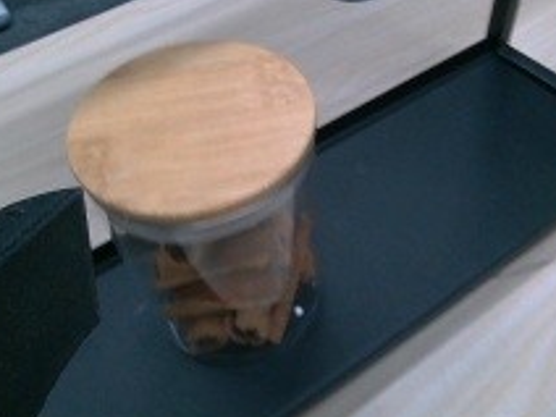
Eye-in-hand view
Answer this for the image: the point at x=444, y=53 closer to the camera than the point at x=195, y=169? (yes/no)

no

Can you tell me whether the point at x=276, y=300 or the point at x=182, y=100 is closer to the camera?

the point at x=182, y=100

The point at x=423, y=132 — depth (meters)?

0.27m

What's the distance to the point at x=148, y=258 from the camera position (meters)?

0.15m

